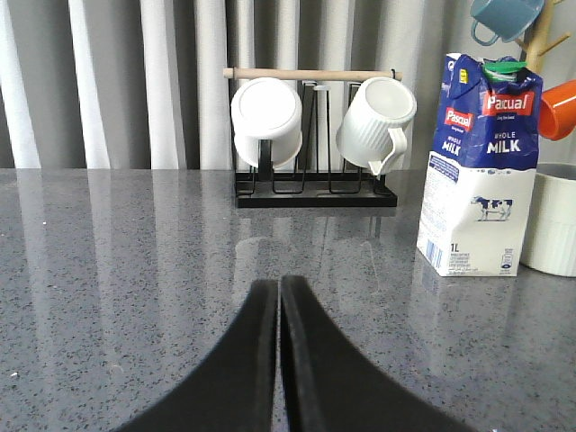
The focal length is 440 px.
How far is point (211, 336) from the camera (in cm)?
32.6
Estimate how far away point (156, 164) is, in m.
0.758
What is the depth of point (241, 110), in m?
0.528
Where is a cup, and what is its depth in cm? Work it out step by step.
Location: (371, 137)
Endpoints: (358, 166), (401, 83)
Size in the image = sqrt((401 - 358)^2 + (166 - 83)^2) = 93 px
Real size: about 11.9 cm
Distance = focal length * real size / size in the image = 440 * 11.9 / 93 = 56.3 cm
